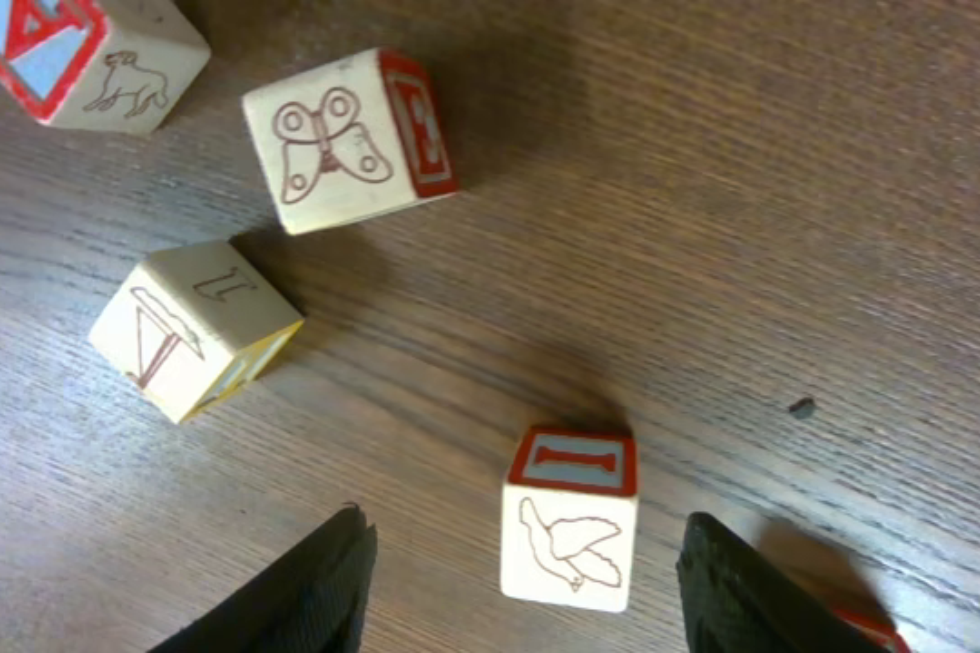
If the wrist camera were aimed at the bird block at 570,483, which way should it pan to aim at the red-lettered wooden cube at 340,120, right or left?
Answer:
Left
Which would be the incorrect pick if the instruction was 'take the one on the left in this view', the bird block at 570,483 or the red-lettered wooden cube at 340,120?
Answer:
The bird block
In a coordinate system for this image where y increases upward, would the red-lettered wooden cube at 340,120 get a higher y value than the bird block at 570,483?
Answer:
Yes
